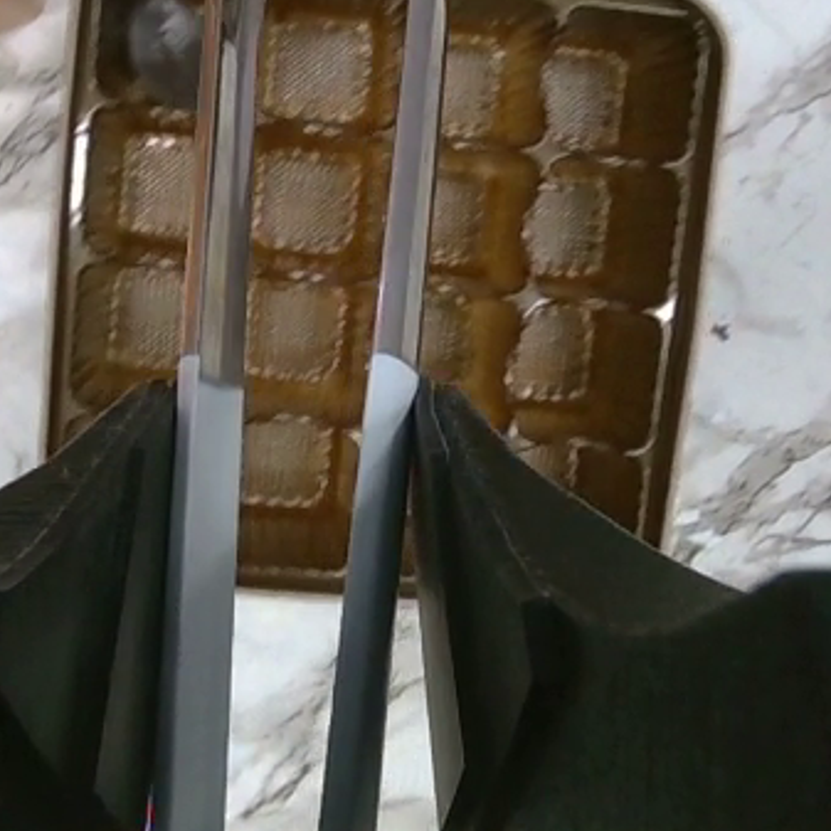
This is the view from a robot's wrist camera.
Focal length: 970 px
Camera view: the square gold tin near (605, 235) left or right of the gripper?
Right

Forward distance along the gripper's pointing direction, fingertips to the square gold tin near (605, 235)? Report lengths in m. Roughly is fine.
0.14 metres

